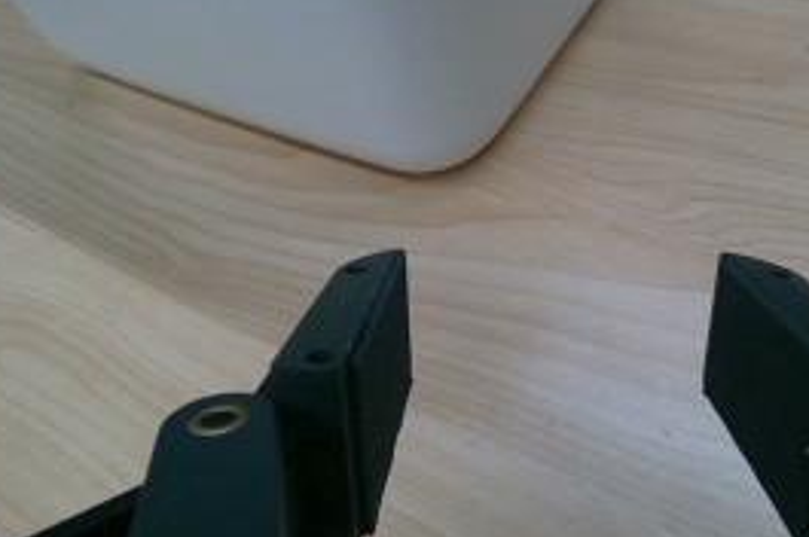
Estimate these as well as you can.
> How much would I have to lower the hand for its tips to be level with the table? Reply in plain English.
The fingertips are 8.9 cm off the table.
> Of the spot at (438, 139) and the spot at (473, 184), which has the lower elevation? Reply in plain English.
The one that's lower is the spot at (473, 184).
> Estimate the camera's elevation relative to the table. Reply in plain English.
The camera is 18.7 cm above the table.
